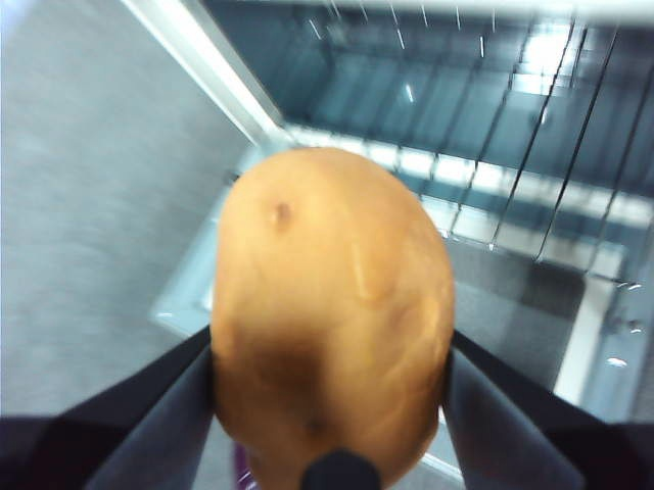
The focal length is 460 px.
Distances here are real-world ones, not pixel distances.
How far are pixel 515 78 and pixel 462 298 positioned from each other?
0.499 feet

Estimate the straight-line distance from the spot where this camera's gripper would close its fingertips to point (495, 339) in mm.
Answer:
193

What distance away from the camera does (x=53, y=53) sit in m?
0.58

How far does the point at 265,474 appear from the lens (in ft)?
0.33

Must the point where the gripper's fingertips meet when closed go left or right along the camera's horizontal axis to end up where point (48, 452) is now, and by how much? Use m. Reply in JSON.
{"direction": "left", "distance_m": 0.036}

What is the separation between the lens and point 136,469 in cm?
8.0

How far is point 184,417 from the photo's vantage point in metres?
0.10

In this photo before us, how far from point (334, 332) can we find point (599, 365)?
9.65 inches

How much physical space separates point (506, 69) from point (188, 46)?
20.6cm

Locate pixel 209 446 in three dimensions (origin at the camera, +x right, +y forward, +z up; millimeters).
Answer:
(-90, 331, -145)

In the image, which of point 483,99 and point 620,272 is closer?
point 620,272

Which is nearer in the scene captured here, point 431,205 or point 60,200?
point 431,205

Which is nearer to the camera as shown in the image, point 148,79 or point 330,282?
point 330,282

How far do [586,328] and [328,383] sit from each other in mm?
246

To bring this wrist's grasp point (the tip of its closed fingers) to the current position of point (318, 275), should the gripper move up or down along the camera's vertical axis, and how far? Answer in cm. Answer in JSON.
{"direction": "up", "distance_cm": 2.0}

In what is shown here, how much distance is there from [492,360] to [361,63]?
30.5cm

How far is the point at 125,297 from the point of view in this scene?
404 mm

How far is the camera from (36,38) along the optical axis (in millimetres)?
610

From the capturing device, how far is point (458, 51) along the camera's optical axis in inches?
12.89

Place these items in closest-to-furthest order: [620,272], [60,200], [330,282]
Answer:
[330,282] < [620,272] < [60,200]

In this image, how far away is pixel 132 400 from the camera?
85 mm

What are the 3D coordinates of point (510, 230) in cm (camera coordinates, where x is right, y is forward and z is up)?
(11.3, 29.9, 0.9)

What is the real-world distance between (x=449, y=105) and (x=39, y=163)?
0.45m

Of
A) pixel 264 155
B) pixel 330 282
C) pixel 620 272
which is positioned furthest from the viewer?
pixel 264 155

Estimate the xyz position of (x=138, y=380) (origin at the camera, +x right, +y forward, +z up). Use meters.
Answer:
(-0.039, 0.093, -0.027)

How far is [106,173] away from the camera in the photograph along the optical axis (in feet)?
1.54

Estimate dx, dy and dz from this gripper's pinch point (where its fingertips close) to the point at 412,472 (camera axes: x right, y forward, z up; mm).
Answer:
(47, 149, -114)
